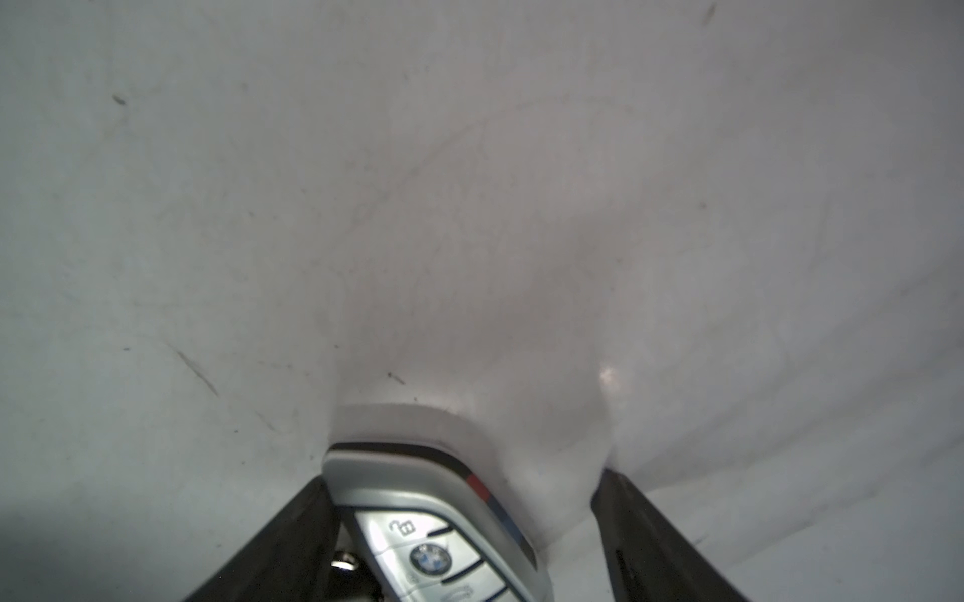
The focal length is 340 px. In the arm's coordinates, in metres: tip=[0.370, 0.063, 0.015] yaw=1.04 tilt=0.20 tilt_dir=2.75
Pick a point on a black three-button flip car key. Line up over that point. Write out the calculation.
Black three-button flip car key: pixel (396, 528)
Where the gripper would land: (473, 493)
Gap right in the image ≈ -0.019 m
Gap up in the image ≈ 0.001 m
Image right, in the arm's axes = (cos(yaw), sin(yaw)) = (cos(1.04), sin(1.04)) = (0.506, 0.862)
Image up, in the arm's axes = (-sin(yaw), cos(yaw)) = (-0.862, 0.506)
Move = gap right × image right + gap up × image up = -0.019 × (0.506, 0.862) + 0.001 × (-0.862, 0.506) = (-0.010, -0.016) m
Goal = tip + move = (0.370, 0.063) + (-0.010, -0.016) = (0.360, 0.047) m
Distance to move = √((-0.010)² + (-0.016)²) = 0.019 m
Lined up already (within 0.02 m)? 0.019 < 0.02, so yes
